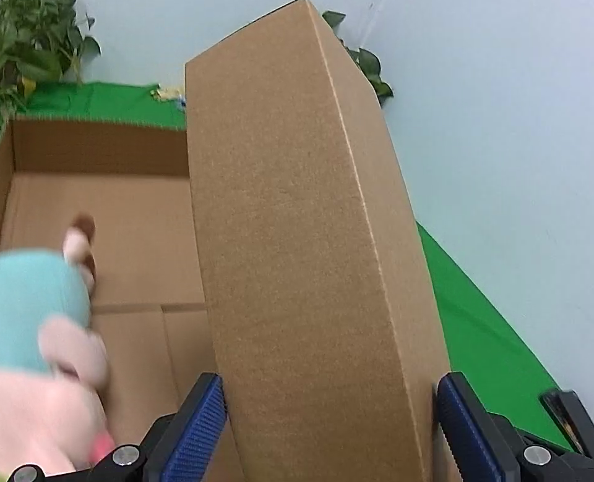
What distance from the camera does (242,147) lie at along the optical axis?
13.5 centimetres

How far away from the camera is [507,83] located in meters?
0.866

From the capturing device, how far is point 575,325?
69.2cm

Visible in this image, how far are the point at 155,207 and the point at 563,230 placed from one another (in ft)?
2.764

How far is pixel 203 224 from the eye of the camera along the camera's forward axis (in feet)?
0.442

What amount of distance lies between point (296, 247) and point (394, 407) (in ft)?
0.184

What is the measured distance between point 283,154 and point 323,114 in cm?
1.9

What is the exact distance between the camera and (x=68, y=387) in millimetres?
224

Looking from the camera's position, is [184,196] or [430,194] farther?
[430,194]

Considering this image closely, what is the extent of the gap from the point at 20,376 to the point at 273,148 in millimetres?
231

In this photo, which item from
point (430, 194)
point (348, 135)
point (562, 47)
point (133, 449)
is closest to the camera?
point (133, 449)

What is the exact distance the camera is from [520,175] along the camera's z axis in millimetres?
845

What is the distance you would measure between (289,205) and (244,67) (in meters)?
0.066

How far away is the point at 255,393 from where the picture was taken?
11.5cm

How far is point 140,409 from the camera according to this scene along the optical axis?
0.295 m

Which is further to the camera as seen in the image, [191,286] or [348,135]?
[191,286]

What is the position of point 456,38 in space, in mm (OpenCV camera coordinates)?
(480, -654, 1011)

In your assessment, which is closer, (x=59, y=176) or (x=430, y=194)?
(x=59, y=176)

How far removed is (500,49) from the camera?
0.872 meters

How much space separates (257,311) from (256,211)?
3.3 cm

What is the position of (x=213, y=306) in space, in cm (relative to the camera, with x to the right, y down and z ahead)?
(-2.9, 2.2, 12.7)

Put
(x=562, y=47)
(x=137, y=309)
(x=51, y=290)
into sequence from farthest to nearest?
(x=562, y=47)
(x=137, y=309)
(x=51, y=290)

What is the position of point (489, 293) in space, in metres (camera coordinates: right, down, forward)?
(0.510, 0.135, 0.916)
